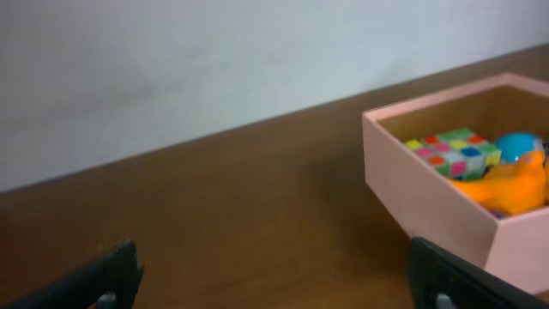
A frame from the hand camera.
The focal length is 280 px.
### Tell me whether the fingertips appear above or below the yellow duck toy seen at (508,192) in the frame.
below

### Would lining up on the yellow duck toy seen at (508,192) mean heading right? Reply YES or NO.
YES

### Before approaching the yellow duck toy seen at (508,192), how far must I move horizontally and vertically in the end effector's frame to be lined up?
172 millimetres right, 42 millimetres down

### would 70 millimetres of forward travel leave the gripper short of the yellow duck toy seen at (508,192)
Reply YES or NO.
YES

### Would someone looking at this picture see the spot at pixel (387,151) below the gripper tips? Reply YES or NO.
NO

